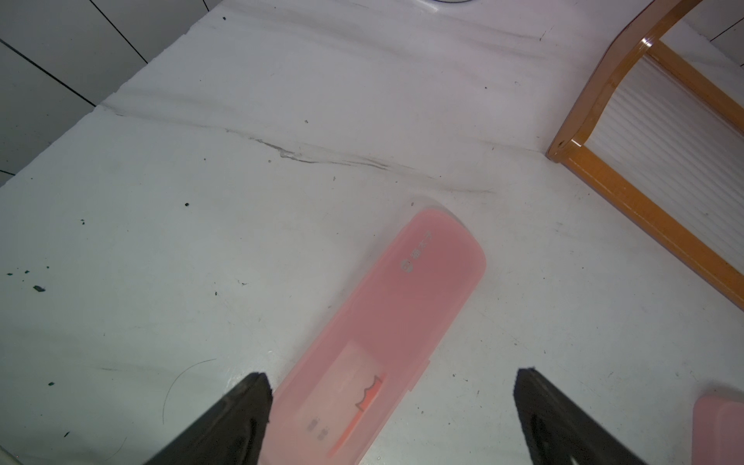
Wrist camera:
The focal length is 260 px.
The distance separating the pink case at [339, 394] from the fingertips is 0.12 m.
